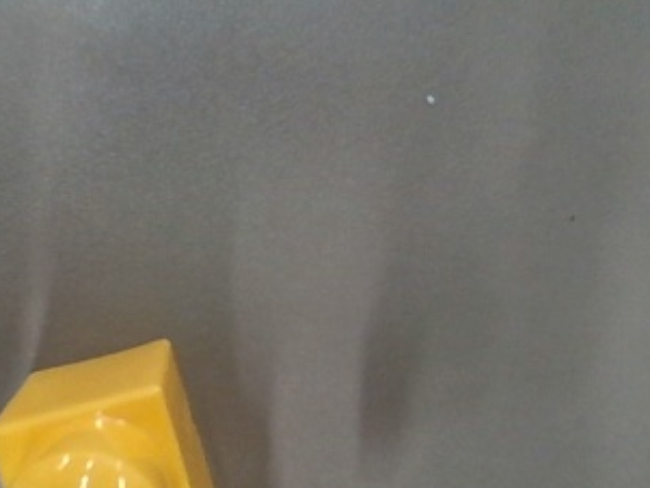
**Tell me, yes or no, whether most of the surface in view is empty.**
Yes, most of the surface is empty.

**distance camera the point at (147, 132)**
16.2 cm

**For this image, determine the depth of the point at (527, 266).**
17.6 cm

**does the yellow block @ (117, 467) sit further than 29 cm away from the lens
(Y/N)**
N

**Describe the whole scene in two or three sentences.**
A shiny yellow plastic piece, which looks like a toy brick with a rounded stud, sits in the bottom-left corner and is cut off by the edge of the photo. The rest of the view is a plain grey surface with soft streaks of light and shadow and a couple of tiny specks.

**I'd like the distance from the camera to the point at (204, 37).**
16.2 cm

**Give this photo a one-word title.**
Yellow

